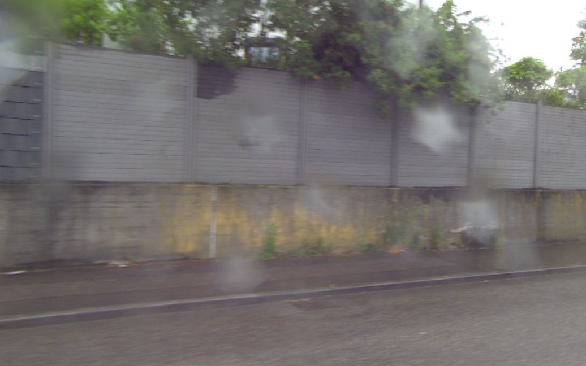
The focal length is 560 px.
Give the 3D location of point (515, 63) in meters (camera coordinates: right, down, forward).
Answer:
(4.77, -2.47, 11.75)

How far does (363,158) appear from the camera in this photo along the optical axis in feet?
32.1

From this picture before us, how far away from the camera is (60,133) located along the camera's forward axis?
752cm

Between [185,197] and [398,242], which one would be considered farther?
[398,242]

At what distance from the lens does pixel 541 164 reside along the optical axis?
11908mm

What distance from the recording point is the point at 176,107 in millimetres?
8241

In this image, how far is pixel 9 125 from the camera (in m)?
7.22

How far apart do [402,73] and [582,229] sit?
21.2 feet

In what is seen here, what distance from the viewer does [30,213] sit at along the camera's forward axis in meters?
7.25

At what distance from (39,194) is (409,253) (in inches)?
231

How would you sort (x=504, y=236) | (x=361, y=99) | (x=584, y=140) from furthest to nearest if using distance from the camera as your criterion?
1. (x=584, y=140)
2. (x=504, y=236)
3. (x=361, y=99)

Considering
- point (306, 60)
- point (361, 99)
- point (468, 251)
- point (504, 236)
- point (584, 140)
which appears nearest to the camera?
point (306, 60)

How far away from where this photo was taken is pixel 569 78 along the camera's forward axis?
12652 mm

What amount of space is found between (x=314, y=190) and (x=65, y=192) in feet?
12.5

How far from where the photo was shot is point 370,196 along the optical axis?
32.1 feet

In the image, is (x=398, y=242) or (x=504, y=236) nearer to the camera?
(x=398, y=242)

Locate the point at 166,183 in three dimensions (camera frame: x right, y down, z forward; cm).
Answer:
(-182, 1, 814)

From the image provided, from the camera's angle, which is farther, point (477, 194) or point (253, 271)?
point (477, 194)

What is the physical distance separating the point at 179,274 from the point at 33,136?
263 cm

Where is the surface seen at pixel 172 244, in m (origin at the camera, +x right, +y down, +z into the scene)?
(-1.73, 0.85, 8.10)

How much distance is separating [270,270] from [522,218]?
6.09m

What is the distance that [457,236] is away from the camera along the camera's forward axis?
1066 cm

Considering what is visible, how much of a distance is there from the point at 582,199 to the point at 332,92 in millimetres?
6935
